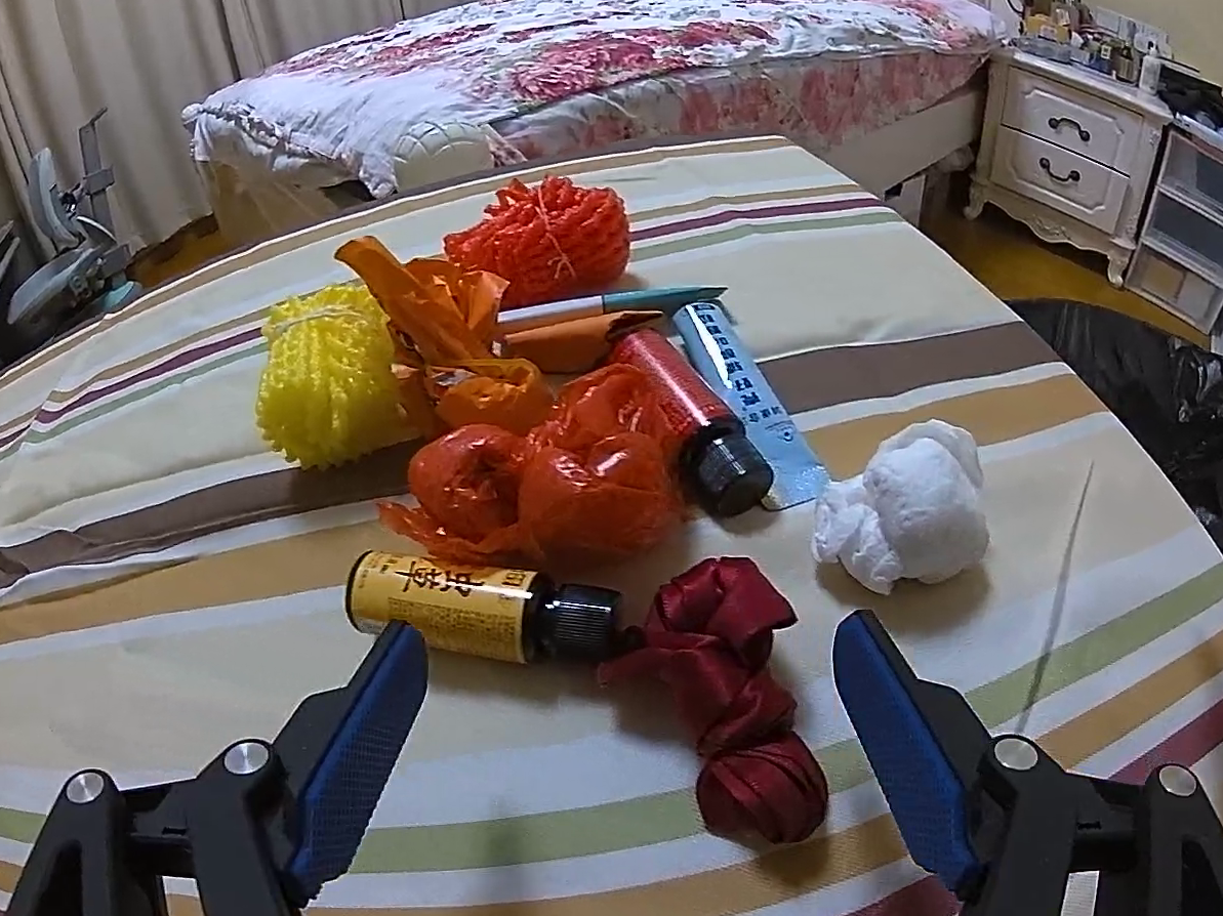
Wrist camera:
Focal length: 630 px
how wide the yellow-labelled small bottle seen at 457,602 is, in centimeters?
around 2.3 centimeters
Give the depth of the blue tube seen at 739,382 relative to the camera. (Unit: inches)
around 8.2 inches
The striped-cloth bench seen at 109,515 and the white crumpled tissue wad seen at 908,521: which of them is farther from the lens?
the striped-cloth bench
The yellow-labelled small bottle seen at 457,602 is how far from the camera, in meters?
around 0.148 meters
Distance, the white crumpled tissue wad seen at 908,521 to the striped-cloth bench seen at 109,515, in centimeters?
around 30.5 centimeters
